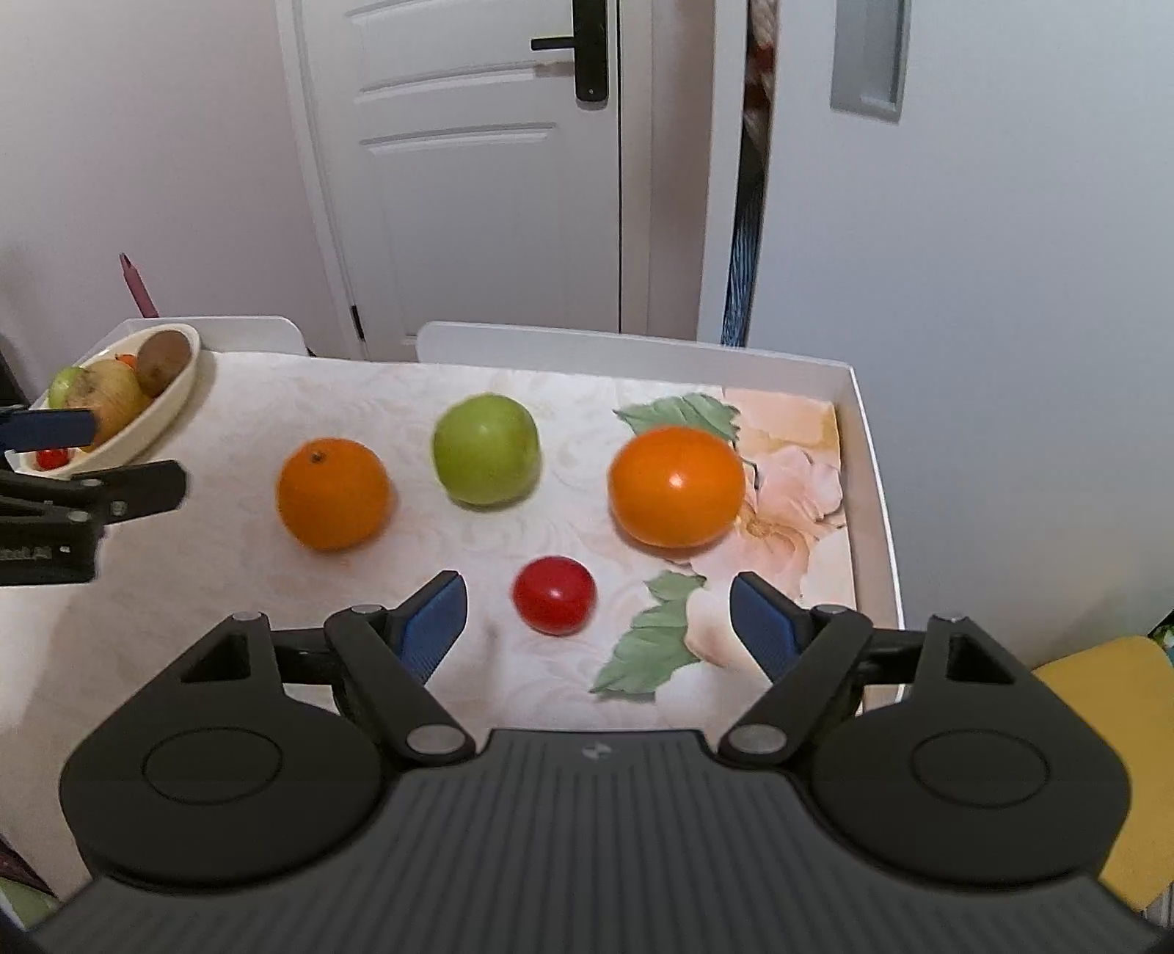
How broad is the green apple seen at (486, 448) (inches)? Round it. 2
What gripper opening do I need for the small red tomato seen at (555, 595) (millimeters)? 35
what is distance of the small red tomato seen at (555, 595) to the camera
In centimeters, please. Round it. 21
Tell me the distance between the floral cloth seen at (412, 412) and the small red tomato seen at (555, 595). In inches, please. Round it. 7
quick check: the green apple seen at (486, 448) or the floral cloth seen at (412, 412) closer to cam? green apple
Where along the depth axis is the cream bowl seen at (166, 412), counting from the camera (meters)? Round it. 0.31
